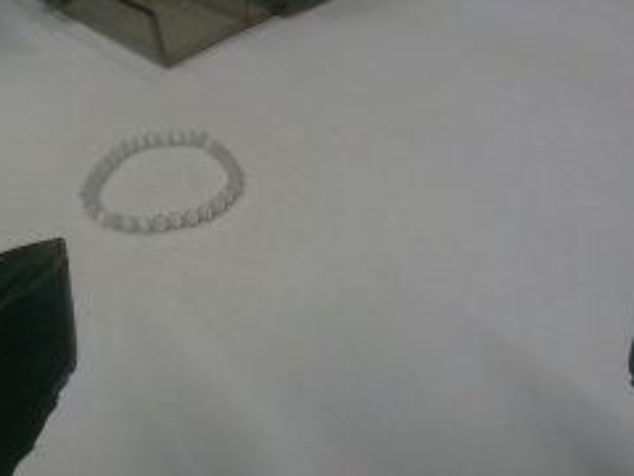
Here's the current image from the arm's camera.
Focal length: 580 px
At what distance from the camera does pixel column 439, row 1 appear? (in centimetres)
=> 36.2 centimetres
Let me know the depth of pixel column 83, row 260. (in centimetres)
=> 20.1 centimetres
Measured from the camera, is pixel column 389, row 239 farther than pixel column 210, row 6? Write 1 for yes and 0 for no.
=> 0
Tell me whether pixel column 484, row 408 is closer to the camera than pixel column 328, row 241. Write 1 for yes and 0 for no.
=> 1
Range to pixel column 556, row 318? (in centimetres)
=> 18.2 centimetres
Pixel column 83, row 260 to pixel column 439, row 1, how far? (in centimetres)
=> 27.6 centimetres
